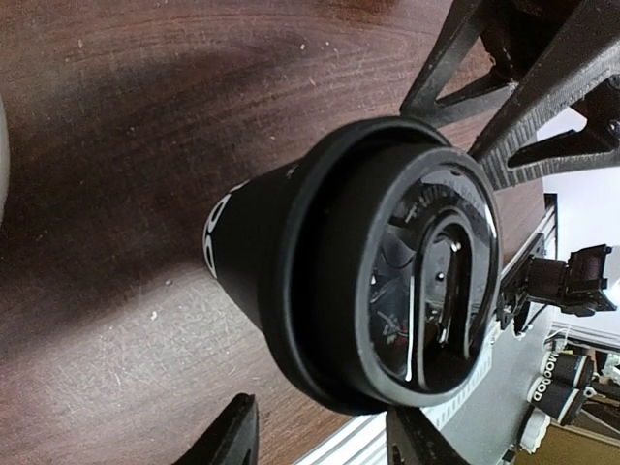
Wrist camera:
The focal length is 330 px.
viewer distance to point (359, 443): 25 centimetres.
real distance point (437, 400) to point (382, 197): 6 centimetres.
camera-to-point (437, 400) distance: 8 centimetres.
